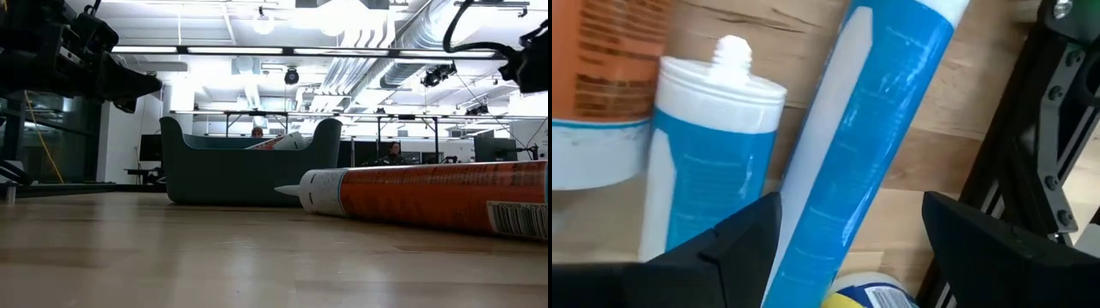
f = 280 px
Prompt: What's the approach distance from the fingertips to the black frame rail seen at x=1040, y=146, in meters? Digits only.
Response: 0.058

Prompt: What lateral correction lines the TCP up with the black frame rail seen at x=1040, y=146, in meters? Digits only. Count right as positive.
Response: 0.111

